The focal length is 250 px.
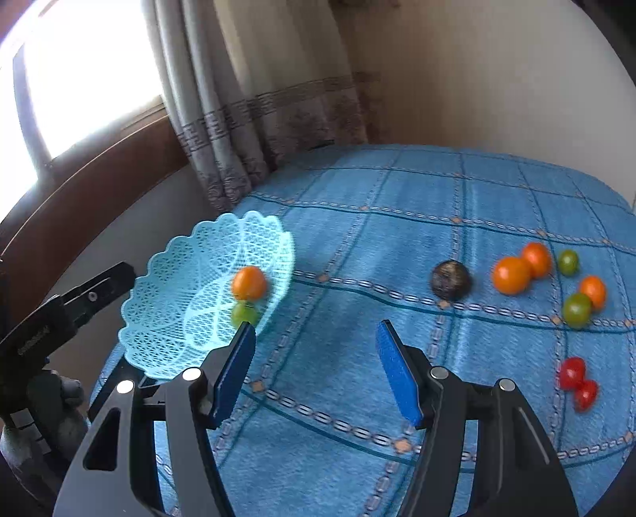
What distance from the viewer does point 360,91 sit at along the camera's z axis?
0.866 meters

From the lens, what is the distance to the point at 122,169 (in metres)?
0.299

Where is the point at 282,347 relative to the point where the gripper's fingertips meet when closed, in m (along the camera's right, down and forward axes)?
(-0.031, 0.039, 0.078)

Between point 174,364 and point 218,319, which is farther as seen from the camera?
point 218,319

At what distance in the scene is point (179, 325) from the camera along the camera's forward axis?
24.9 cm

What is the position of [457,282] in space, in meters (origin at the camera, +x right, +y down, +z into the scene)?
(0.124, 0.017, 0.189)

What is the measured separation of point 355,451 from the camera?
13.3cm

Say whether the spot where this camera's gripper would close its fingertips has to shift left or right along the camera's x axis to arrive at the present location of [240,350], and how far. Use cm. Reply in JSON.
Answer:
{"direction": "left", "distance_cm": 3.2}

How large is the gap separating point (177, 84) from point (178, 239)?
25.1cm

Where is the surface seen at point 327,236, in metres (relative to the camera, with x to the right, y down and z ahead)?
(0.014, -0.032, 0.302)

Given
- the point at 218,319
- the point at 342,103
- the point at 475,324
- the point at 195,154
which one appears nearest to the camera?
the point at 475,324

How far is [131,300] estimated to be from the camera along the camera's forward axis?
0.746 feet

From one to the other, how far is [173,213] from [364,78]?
96.9 centimetres

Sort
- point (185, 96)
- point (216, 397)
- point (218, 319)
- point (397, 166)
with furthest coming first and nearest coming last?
point (397, 166), point (185, 96), point (218, 319), point (216, 397)

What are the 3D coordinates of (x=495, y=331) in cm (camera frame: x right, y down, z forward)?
(15.4, 5.9, 16.2)

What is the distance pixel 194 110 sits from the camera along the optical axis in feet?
0.978

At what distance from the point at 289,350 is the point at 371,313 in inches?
3.14

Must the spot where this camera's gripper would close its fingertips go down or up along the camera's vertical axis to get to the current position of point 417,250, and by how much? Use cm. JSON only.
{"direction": "up", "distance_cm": 4.9}

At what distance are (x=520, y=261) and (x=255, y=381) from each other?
26.3cm

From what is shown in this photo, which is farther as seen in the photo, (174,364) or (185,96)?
(185,96)

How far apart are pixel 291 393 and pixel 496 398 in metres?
0.156

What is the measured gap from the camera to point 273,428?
154 mm

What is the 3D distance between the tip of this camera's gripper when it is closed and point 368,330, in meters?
0.088

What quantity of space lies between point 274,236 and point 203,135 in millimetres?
234

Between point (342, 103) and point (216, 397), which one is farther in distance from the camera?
point (342, 103)

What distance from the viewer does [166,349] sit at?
21.2 cm

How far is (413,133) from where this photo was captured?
96.8cm
